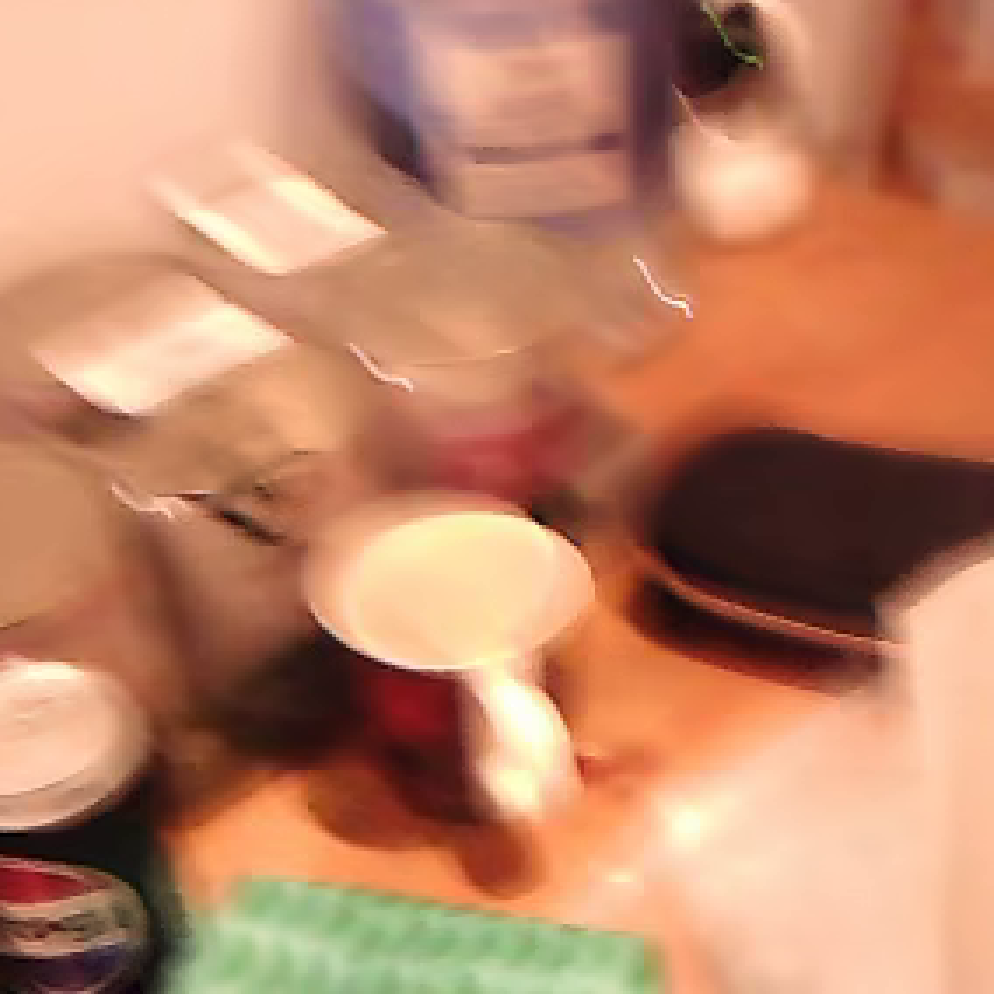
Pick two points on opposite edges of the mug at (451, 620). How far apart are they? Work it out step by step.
Actual size ≈ 11.4 cm
Edges: (451, 495), (451, 817)
Apparent size = 817 − 495 = 322 px
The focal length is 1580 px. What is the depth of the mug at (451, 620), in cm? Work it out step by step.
Depth = focal length × actual size / apparent size = 1580 × 11.4 / 322 = 55.9 cm
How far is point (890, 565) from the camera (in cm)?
54.7
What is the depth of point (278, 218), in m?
0.642
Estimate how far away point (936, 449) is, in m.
0.663
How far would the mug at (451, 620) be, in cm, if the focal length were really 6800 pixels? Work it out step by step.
Depth = focal length × actual size / apparent size = 6800 × 11.4 / 322 = 240.7 cm
